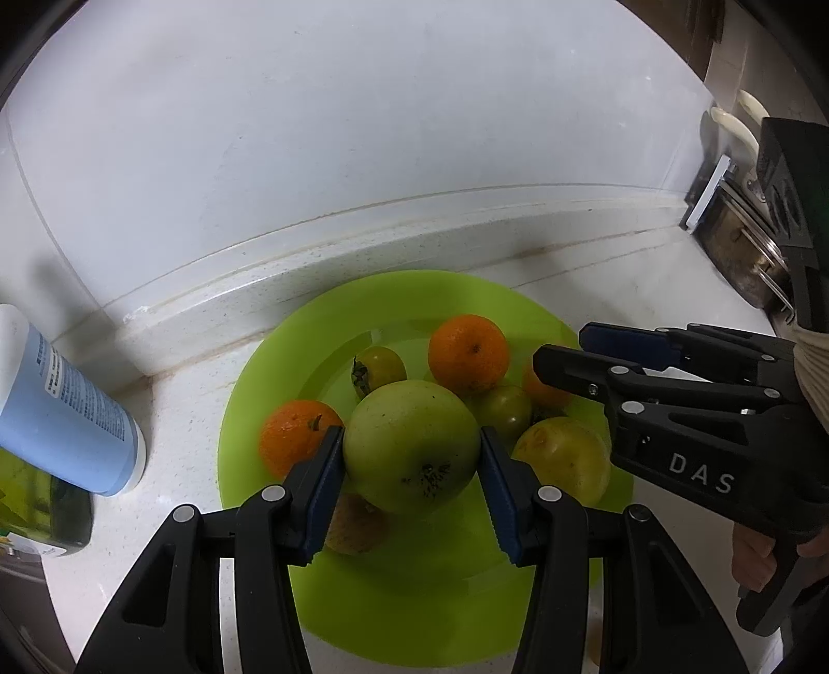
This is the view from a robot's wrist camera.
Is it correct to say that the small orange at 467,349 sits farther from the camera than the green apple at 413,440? yes
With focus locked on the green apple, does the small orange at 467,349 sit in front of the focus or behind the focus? behind the focus
